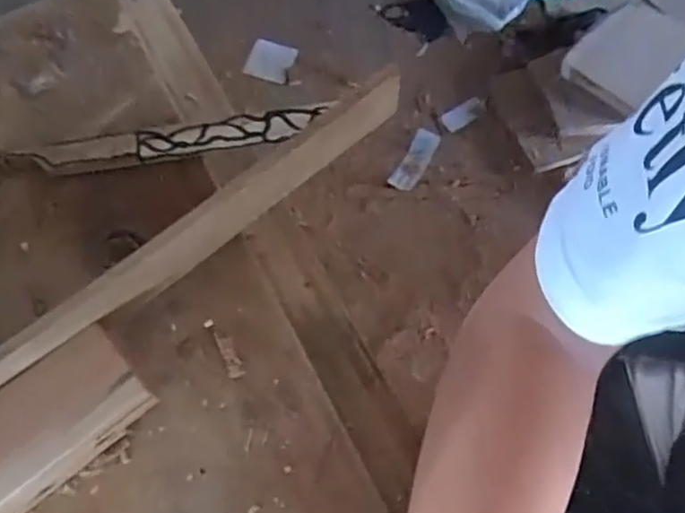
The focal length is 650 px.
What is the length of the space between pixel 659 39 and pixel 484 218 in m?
0.543

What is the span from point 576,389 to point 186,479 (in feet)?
0.601

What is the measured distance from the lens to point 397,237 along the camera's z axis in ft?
4.258

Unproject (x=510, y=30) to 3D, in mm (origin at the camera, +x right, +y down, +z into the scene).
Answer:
(377, -504, 1449)

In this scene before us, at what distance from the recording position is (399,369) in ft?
3.918

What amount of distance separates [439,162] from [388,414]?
106.8 cm

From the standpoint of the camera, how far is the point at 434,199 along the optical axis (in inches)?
52.56

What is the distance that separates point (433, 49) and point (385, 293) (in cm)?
55.7

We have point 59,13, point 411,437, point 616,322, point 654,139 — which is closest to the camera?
point 654,139

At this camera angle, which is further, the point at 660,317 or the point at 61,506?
the point at 61,506

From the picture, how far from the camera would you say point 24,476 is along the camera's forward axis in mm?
277

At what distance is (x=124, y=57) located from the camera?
1.339 feet

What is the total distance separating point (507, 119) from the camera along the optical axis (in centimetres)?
134.5

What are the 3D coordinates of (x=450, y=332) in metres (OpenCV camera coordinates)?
(0.203, 0.142, 1.199)

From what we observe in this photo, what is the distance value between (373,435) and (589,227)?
0.145 meters

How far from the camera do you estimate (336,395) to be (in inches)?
13.19

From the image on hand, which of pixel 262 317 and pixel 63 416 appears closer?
pixel 63 416

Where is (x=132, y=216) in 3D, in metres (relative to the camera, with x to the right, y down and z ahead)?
(-0.115, -0.022, 0.363)

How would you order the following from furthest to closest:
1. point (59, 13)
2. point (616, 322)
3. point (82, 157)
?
point (59, 13), point (82, 157), point (616, 322)

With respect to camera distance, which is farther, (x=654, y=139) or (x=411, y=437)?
(x=411, y=437)

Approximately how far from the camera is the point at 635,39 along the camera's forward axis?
133.5 centimetres

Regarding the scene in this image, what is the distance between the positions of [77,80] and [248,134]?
0.119m

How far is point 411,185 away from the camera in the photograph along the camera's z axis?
133.5cm
